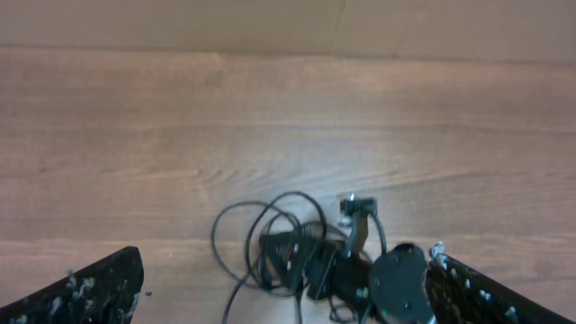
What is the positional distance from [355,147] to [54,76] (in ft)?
1.98

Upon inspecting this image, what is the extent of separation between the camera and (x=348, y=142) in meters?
0.56

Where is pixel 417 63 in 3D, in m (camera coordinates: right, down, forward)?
(0.278, -0.215, 0.631)

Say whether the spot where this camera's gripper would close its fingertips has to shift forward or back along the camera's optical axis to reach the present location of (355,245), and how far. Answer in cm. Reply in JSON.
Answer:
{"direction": "forward", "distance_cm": 25.4}

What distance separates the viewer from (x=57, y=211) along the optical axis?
19.31 inches

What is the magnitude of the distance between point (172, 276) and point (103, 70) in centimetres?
42.5

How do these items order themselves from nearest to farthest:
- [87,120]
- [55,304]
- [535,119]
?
[55,304] < [87,120] < [535,119]

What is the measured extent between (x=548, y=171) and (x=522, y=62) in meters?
0.26

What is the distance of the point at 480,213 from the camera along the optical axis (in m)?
0.54

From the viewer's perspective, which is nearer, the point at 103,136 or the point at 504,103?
the point at 103,136

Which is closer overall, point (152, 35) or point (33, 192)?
point (33, 192)

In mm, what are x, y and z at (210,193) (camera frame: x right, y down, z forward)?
(-139, 55, 516)

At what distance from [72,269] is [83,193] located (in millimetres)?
125

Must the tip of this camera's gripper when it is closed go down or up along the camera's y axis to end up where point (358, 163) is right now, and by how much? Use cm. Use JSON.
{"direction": "up", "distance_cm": 3.2}

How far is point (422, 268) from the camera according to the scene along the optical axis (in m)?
0.25

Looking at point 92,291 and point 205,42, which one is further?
point 205,42

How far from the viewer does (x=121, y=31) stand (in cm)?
55.2

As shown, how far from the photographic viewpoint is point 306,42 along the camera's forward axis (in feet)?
1.93

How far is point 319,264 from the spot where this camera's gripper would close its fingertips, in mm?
245

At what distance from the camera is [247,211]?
20.10 inches

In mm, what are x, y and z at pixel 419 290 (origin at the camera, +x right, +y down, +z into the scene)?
(110, 107, 244)

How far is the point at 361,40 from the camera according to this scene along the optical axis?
1.920ft

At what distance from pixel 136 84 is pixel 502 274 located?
0.76 metres

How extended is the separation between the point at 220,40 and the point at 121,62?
206 mm

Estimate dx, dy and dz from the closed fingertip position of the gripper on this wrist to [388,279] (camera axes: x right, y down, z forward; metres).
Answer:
(0.087, 0.068, 0.158)

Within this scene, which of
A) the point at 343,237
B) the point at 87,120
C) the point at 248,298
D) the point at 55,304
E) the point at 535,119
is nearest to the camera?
the point at 55,304

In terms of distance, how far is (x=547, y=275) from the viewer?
510mm
